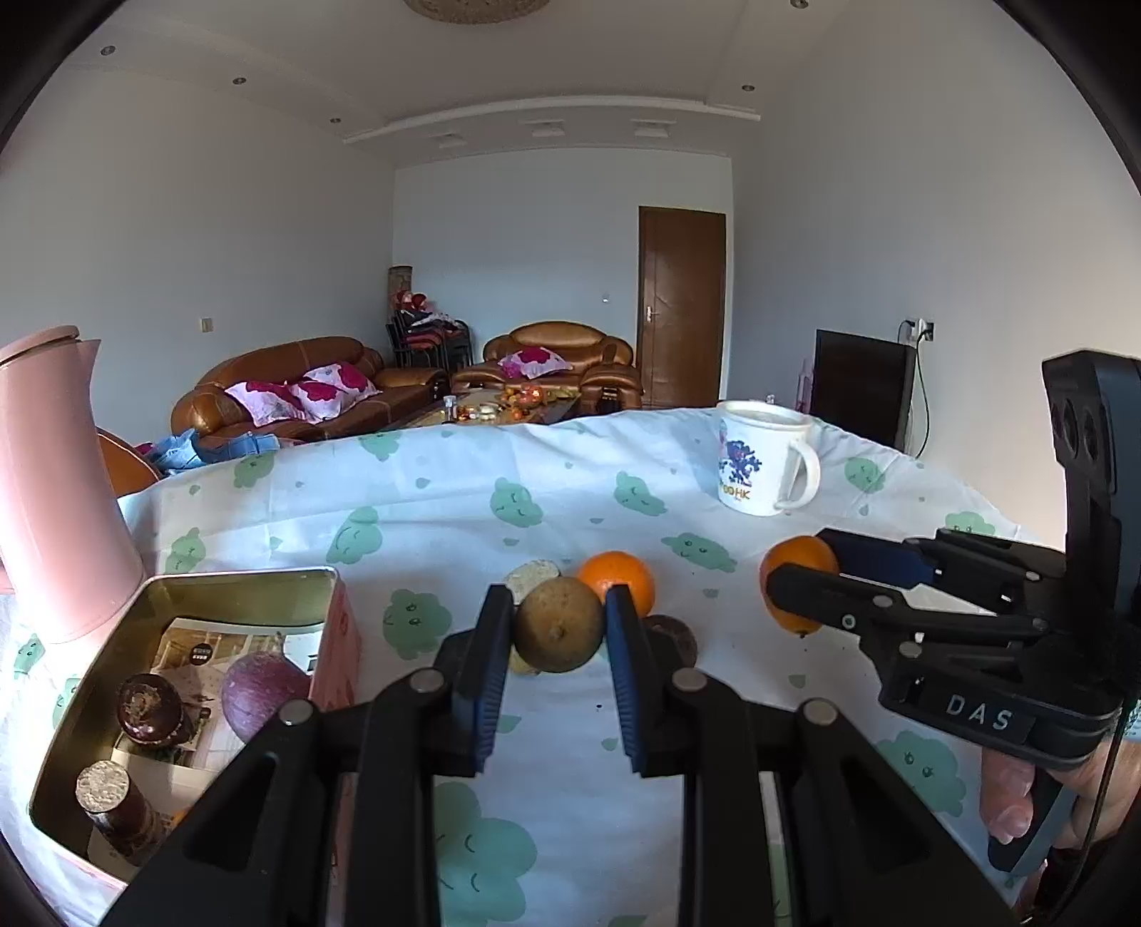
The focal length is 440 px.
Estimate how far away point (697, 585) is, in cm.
28.7
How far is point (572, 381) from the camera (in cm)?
332.0
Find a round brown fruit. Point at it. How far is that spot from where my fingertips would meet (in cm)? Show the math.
Where the fingertips would meet: pixel (557, 601), depth ~ 13.1 cm
Round brown fruit: pixel (556, 629), depth ~ 10.7 cm
Ahead = object depth - fingertip depth = 10.7 - 13.1 = -2.4 cm
Right of the fingertips ~ 0.0 cm
Down from the fingertips ~ 0.1 cm
Straight-line distance = sqrt(ahead**2 + right**2 + down**2) = sqrt((-2.4)**2 + 0.0**2 + 0.1**2) = 2.4 cm
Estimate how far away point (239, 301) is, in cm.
217.5
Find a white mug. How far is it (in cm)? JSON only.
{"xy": [766, 446], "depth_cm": 36.1}
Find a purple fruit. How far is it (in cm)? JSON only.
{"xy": [259, 684], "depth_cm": 13.2}
